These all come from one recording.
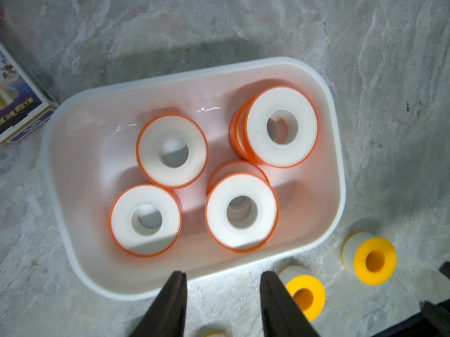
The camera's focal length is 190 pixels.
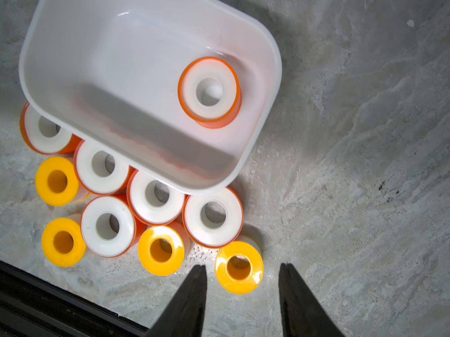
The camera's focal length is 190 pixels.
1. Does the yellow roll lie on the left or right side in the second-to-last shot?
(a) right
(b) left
a
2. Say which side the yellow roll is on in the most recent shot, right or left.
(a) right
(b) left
b
